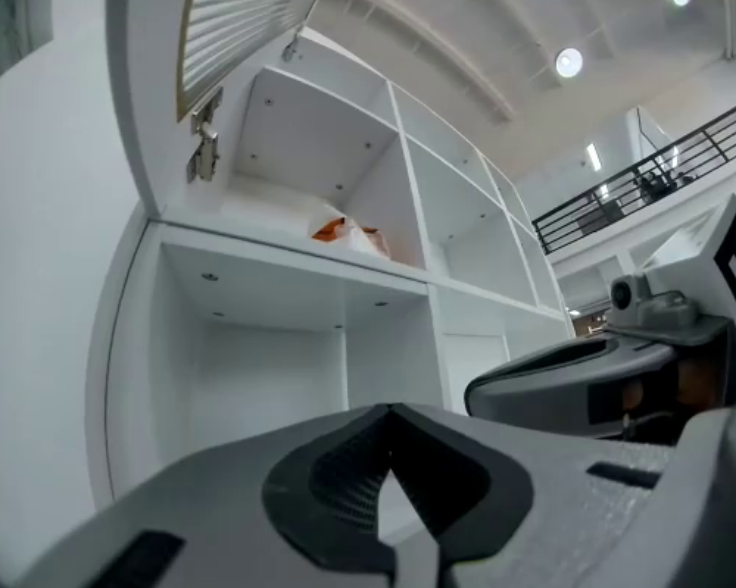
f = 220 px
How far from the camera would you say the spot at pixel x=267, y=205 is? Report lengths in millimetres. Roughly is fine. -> ~446 mm
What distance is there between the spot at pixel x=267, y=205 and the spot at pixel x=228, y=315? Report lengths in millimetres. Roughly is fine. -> ~274 mm
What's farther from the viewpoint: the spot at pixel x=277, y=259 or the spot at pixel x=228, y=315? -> The spot at pixel x=228, y=315
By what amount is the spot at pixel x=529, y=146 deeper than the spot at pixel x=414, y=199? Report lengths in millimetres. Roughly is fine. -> ~3163 mm
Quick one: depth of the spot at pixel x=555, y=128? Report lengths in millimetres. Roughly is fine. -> ~2948 mm
